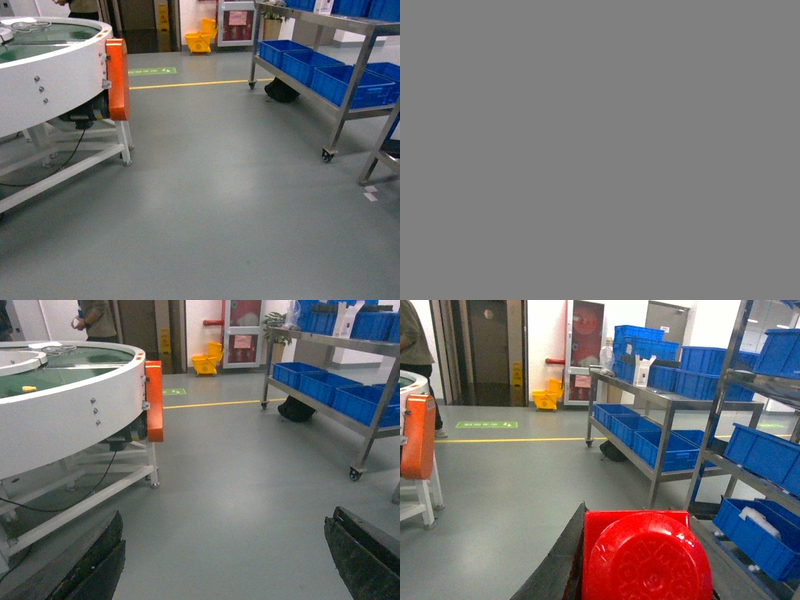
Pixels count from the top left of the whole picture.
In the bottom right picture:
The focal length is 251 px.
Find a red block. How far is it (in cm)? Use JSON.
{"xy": [647, 558], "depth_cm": 6.3}
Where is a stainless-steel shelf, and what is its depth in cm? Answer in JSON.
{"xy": [668, 401], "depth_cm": 150.6}
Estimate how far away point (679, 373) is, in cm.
182.1
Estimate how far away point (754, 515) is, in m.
1.237
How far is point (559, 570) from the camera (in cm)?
6.5
